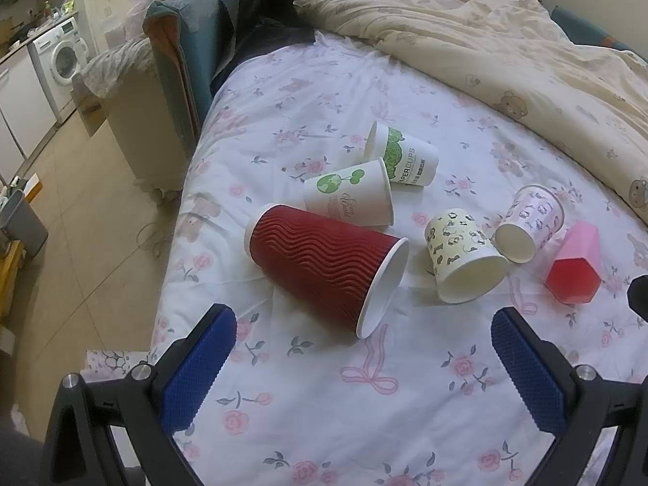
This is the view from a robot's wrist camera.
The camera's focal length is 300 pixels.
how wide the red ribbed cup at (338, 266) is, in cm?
6.8 cm, roughly.

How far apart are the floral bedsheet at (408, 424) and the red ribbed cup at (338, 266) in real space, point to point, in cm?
About 13.8 cm apart.

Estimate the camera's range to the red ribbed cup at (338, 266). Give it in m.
It's 0.205 m away.

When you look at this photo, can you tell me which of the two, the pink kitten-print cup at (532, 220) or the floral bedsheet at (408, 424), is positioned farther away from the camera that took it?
It's the pink kitten-print cup.

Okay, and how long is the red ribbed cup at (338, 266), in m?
0.133 m, roughly.

